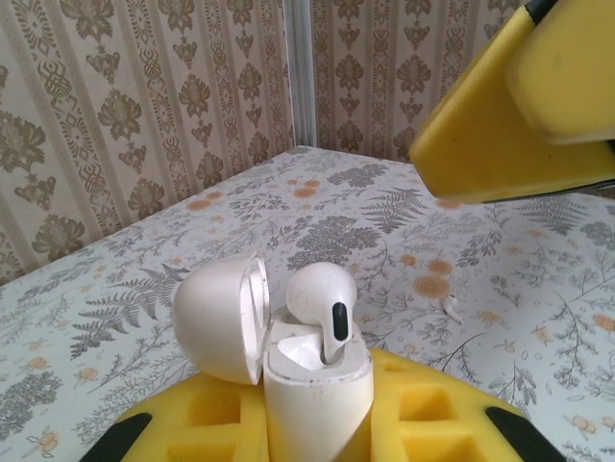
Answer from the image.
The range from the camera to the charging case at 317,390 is 5.9 cm.
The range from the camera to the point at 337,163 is 76.9 cm.
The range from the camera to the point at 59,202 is 50.8 cm.
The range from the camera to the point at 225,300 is 6.2 cm.
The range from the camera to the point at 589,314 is 36.6 cm.
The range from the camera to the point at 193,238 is 54.2 cm.
